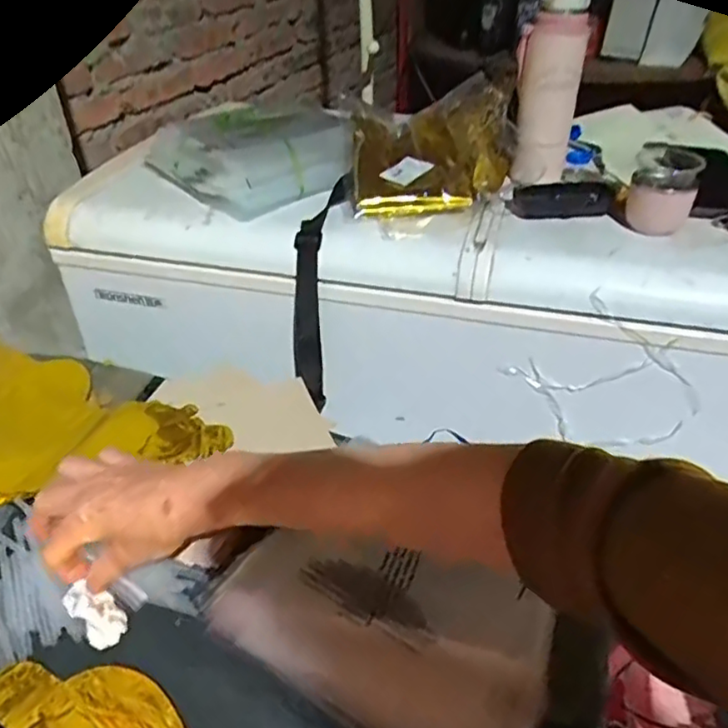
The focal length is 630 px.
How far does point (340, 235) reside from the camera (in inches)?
27.20

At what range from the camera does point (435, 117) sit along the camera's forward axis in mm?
831

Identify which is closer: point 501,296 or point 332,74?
point 501,296

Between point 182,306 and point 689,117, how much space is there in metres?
0.754

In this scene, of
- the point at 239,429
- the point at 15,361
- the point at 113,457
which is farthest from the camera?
the point at 15,361

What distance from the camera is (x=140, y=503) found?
41.3cm

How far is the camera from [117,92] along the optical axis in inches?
49.15

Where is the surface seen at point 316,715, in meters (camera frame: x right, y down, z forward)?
(-0.031, 0.231, 0.417)

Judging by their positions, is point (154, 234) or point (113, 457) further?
point (154, 234)

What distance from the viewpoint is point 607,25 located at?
1.976 meters

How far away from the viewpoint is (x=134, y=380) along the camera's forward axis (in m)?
0.694

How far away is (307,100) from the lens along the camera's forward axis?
176.7cm

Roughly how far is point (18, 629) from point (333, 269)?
43.4 centimetres

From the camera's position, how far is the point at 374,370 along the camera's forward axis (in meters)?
0.759

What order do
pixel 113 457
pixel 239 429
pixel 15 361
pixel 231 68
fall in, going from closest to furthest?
pixel 113 457, pixel 239 429, pixel 15 361, pixel 231 68

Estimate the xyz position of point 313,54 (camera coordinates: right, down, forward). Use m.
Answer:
(-0.141, -0.866, 1.773)

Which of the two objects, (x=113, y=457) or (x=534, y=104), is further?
(x=534, y=104)

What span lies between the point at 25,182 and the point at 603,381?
791 millimetres

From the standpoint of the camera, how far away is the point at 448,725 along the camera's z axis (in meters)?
0.456

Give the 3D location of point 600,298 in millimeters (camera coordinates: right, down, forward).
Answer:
(234, -65, 629)

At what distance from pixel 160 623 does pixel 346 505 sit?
0.195 m

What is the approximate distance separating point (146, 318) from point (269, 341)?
17.2cm

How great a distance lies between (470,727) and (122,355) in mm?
626
